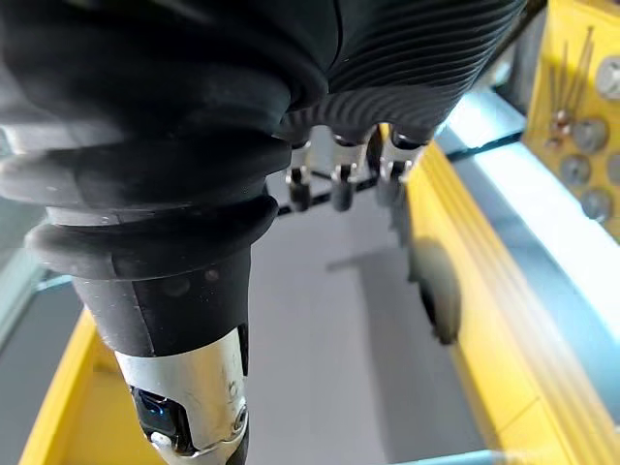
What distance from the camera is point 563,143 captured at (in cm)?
76.1

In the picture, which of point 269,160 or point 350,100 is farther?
point 350,100

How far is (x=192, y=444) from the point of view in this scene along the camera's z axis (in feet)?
0.290

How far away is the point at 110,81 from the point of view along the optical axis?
0.131 feet

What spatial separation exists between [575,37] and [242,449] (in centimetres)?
98.9

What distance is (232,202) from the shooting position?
6.2cm

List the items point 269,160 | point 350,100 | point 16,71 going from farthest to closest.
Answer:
point 350,100 > point 269,160 > point 16,71

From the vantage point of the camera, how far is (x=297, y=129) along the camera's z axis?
0.354 ft

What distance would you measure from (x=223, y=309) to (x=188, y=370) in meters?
0.020

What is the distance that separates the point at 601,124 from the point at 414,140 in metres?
0.832

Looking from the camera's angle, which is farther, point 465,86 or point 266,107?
point 465,86

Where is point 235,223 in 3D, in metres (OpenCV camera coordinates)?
(-0.014, -0.005, 0.062)

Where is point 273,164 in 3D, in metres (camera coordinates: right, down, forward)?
(-0.006, -0.018, 0.064)

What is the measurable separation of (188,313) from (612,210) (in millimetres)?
969

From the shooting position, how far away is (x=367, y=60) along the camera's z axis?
76mm

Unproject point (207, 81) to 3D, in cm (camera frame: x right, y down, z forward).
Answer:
(-1.5, -2.6, 4.7)

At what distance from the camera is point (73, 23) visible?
0.035m

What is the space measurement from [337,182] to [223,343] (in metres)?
0.130

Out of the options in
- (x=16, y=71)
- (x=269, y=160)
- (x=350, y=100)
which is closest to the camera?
(x=16, y=71)

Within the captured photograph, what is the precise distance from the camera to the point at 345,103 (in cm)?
9.3

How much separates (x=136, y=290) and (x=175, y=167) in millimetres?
30

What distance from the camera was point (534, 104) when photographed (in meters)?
0.826
